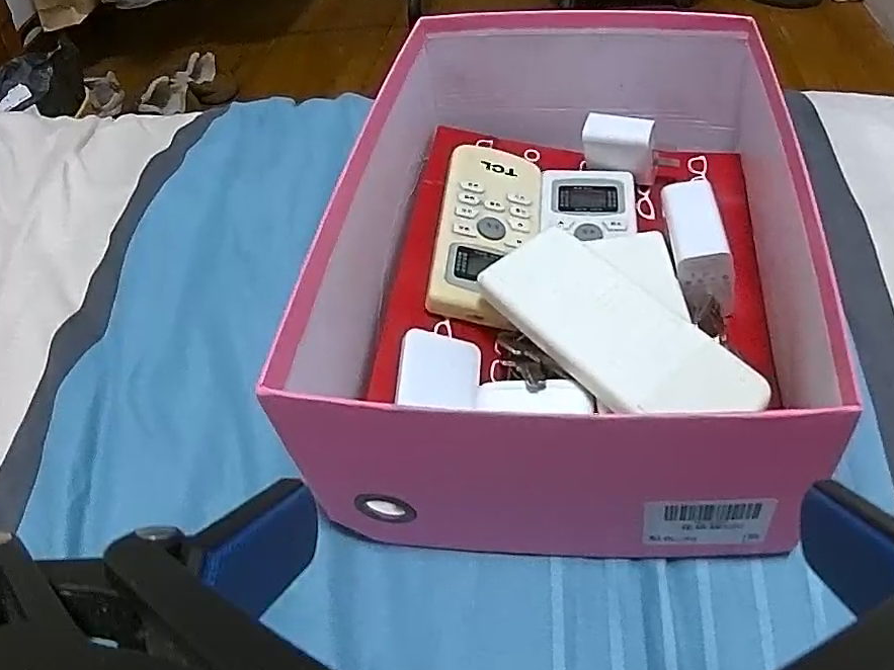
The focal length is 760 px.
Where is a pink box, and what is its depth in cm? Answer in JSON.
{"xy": [482, 482], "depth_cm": 27.3}
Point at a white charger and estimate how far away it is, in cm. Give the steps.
Position in the image: (612, 140)
Endpoints: (582, 144), (653, 153)
Span in pixels = sqrt((653 - 582)**2 + (153 - 144)**2) = 72 px
True span ~ 4.2 cm
Distance = focal length * true span / span in pixels = 760 * 4.2 / 72 = 44.3 cm
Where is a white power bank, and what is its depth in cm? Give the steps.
Position in the image: (437, 372)
Endpoints: (398, 365), (480, 377)
Span in pixels = sqrt((480 - 398)**2 + (377 - 365)**2) = 83 px
True span ~ 4.0 cm
Distance = focal length * true span / span in pixels = 760 * 4.0 / 83 = 36.6 cm
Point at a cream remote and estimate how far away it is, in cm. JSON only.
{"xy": [493, 189], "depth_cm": 43.3}
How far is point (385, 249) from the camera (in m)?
0.393
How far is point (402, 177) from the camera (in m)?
0.422
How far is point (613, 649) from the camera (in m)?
0.282
